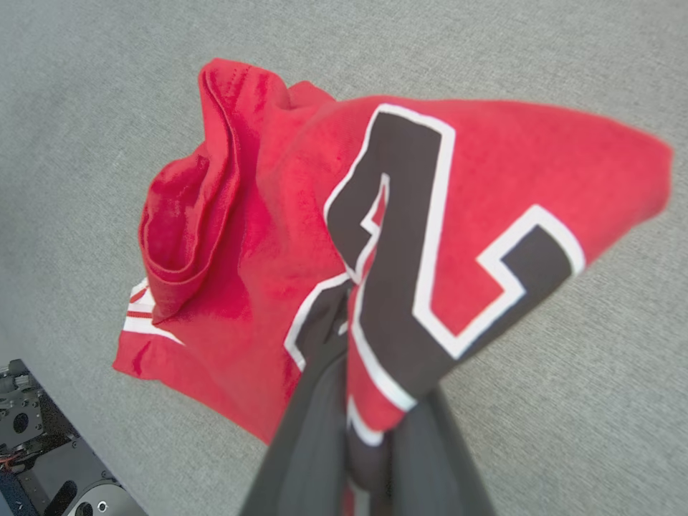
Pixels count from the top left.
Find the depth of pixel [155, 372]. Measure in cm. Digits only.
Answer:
20.4
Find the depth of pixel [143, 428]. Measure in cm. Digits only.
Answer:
21.6
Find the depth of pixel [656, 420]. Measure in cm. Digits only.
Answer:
15.4
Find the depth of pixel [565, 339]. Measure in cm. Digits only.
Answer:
17.0
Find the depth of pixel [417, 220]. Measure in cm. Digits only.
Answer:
6.9
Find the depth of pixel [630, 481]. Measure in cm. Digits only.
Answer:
15.1
